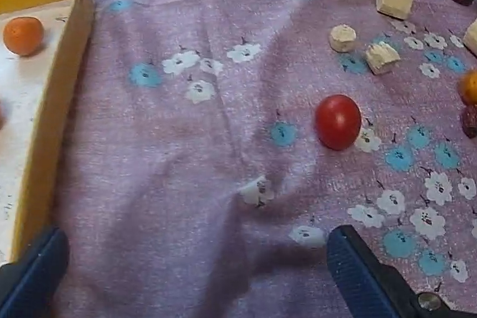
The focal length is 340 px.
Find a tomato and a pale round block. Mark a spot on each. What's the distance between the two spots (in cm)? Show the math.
Tomato: at (339, 117), depth ~ 18.6 cm
Pale round block: at (341, 39), depth ~ 24.0 cm
Gap in the image plane ~ 7.0 cm
Depth gap = 24.0 - 18.6 = 5.4 cm
Straight-line distance = sqrt(gap in the image plane**2 + depth gap**2) = sqrt(7.0**2 + 5.4**2) = 8.8 cm
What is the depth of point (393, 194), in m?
0.180
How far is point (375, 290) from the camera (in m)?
0.075
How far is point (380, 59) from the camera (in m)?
0.220
